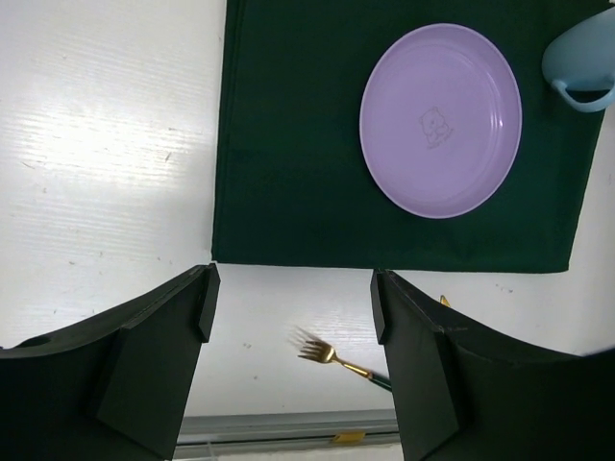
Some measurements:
How far away from the viewer does the surface at 292,267 sit? [cm] A rough figure will do. Reply in plain English. -> Relative to the camera, the surface at 292,267 sits at a depth of 41 centimeters.
How far away from the viewer does the surface at 528,406 sit? [cm] A rough figure will do. Reply in plain English. -> Relative to the camera, the surface at 528,406 sits at a depth of 5 centimeters.
How far away from the viewer does the surface at 385,86 sit? [cm] A rough figure will do. Reply in plain English. -> Relative to the camera, the surface at 385,86 sits at a depth of 39 centimeters.
How far away from the viewer does the surface at 299,335 sit? [cm] A rough figure will do. Reply in plain English. -> Relative to the camera, the surface at 299,335 sits at a depth of 42 centimeters.
How far away from the viewer does the surface at 52,232 sit? [cm] A rough figure will do. Reply in plain English. -> Relative to the camera, the surface at 52,232 sits at a depth of 34 centimeters.
How far away from the viewer does the surface at 293,87 sit? [cm] A rough figure will do. Reply in plain English. -> Relative to the camera, the surface at 293,87 sits at a depth of 37 centimeters.
How far away does the surface at 218,232 sit from the point where this was shot? [cm] A rough figure will do. Reply in plain English. -> The z-distance from the camera to the surface at 218,232 is 37 centimeters.
